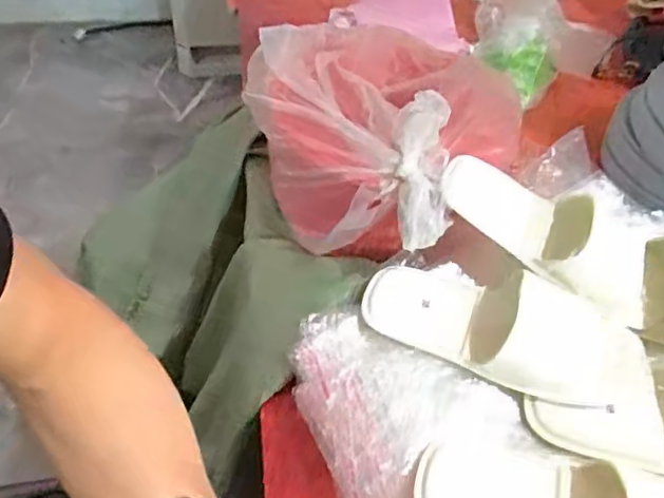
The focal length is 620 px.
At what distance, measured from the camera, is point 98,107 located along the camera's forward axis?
171.0cm

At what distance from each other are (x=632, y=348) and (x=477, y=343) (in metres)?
0.13

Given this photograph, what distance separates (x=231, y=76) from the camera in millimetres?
1684

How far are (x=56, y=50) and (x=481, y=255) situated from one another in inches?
64.72

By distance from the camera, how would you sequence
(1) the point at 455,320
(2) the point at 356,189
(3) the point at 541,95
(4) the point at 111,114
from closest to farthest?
(1) the point at 455,320 < (2) the point at 356,189 < (3) the point at 541,95 < (4) the point at 111,114

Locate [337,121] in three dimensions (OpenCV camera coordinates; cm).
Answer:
(0.5, -12.4, 60.6)

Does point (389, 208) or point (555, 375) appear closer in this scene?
point (555, 375)

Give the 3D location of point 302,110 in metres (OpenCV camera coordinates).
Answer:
(-0.030, -0.139, 0.623)

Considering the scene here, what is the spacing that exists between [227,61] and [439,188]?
127.5 cm

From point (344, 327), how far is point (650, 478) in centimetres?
25.8

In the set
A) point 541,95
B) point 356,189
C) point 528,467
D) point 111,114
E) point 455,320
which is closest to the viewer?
point 528,467

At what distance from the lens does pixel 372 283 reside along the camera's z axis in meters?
0.56

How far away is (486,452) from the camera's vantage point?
468mm

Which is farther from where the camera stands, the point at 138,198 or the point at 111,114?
the point at 111,114

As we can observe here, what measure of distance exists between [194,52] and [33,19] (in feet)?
1.76

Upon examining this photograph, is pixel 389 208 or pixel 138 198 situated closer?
pixel 389 208

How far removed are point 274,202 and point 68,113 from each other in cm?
126.3

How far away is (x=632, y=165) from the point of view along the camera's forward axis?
27.42 inches

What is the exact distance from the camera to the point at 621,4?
1.04 m

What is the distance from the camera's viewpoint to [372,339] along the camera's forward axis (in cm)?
52.8

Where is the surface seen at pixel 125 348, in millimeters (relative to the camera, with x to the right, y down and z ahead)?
(-110, 53, 330)

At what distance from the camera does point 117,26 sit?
183.0 centimetres

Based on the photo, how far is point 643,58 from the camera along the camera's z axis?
3.001 feet
